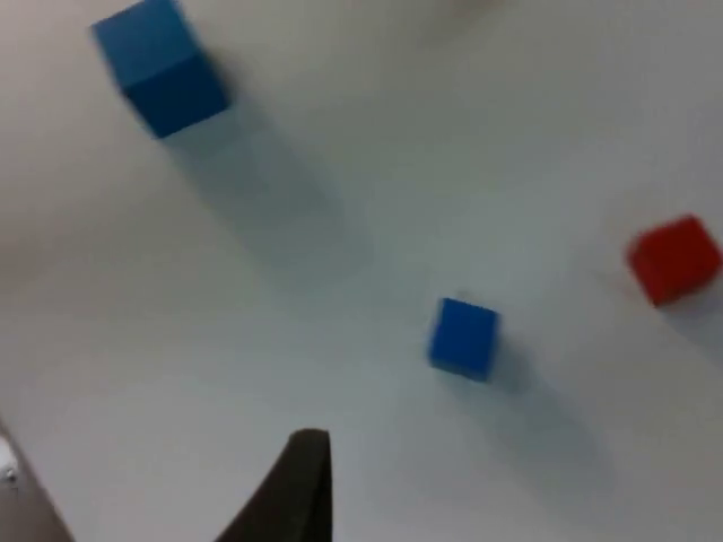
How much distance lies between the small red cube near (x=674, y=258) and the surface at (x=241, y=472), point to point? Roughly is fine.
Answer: roughly 23cm
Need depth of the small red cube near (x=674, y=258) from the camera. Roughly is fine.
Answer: roughly 33cm
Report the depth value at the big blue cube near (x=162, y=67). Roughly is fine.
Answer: roughly 36cm
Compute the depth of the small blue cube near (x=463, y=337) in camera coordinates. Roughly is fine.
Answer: roughly 32cm
